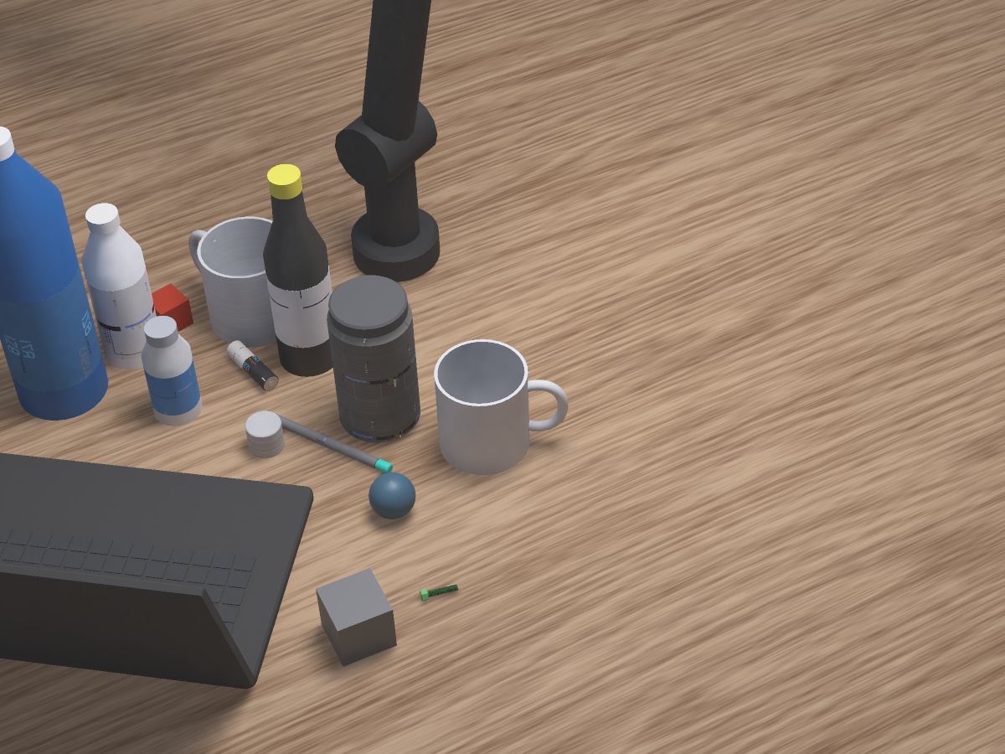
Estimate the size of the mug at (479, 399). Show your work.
Actual span ≈ 11.9 cm
Edge pixels: (439, 359), (528, 449)
Apparent span = sqrt((528 - 439)^2 + (449 - 359)^2) = 127 px
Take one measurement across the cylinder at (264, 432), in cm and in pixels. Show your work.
Actual span ≈ 4.4 cm
Edge pixels: (261, 411), (268, 457)
Apparent span = sqrt((268 - 261)^2 + (457 - 411)^2) = 47 px
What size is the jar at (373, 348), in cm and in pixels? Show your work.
Actual span ≈ 16.2 cm
Edge pixels: (364, 275), (385, 441)
Apparent span = sqrt((385 - 364)^2 + (441 - 275)^2) = 167 px
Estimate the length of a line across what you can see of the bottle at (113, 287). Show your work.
Actual span ≈ 5.6 cm
Edge pixels: (89, 293), (147, 279)
Apparent span = sqrt((147 - 89)^2 + (293 - 279)^2) = 60 px
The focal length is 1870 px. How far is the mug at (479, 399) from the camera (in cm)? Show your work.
Distance from the camera = focal length * actual span / apparent span = 1870 * 11.9 / 127 = 175.2 cm
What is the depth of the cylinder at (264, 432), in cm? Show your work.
Distance from the camera = focal length * actual span / apparent span = 1870 * 4.4 / 47 = 175.1 cm
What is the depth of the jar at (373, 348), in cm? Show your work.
Distance from the camera = focal length * actual span / apparent span = 1870 * 16.2 / 167 = 181.4 cm
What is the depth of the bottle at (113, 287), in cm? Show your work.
Distance from the camera = focal length * actual span / apparent span = 1870 * 5.6 / 60 = 174.5 cm
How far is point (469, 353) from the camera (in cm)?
174.5
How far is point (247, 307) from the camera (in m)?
1.835
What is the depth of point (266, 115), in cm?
213.9
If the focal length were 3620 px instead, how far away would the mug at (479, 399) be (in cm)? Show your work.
Distance from the camera = focal length * actual span / apparent span = 3620 * 11.9 / 127 = 339.2 cm
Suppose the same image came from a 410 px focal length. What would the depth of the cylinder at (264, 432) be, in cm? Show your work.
Distance from the camera = focal length * actual span / apparent span = 410 * 4.4 / 47 = 38.4 cm
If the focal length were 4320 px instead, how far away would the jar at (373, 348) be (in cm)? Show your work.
Distance from the camera = focal length * actual span / apparent span = 4320 * 16.2 / 167 = 419.1 cm
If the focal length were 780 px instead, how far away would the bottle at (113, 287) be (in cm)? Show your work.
Distance from the camera = focal length * actual span / apparent span = 780 * 5.6 / 60 = 72.8 cm
